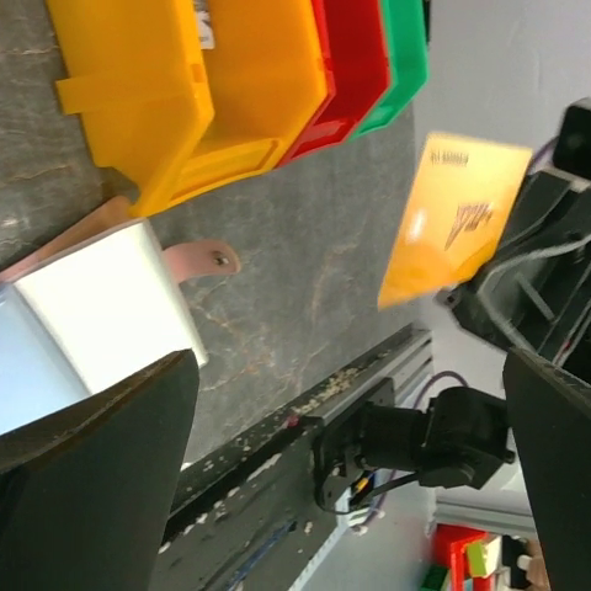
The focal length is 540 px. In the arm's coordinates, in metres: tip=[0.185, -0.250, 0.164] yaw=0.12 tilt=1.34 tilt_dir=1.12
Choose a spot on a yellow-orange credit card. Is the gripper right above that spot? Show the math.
Yellow-orange credit card: at (473, 169)
Where the gripper would land: (13, 356)
Error right in the image ≈ 0.034 m
Error up in the image ≈ 0.061 m
Image right, in the arm's axes = (cos(yaw), sin(yaw)) = (cos(0.12), sin(0.12)) = (0.993, 0.120)
Image up, in the arm's axes = (-sin(yaw), cos(yaw)) = (-0.120, 0.993)
Move = error right × image right + error up × image up = 0.034 × (0.993, 0.120) + 0.061 × (-0.120, 0.993) = (0.026, 0.065) m
Goal = tip + move = (0.185, -0.250) + (0.026, 0.065) = (0.211, -0.185) m
Length of the move = √(0.026² + 0.065²) = 0.070 m
Lined up (within 0.02 m)? 0.070 ≥ 0.02, so no
